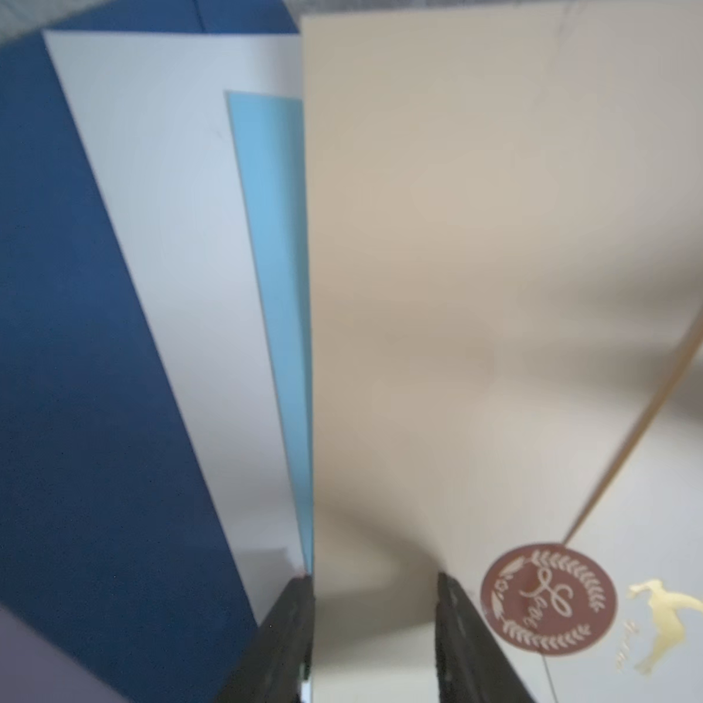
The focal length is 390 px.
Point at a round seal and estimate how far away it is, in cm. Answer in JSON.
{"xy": [549, 596], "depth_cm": 10.2}
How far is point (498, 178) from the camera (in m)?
0.07
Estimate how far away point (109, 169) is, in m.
0.07
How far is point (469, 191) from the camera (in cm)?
7.2
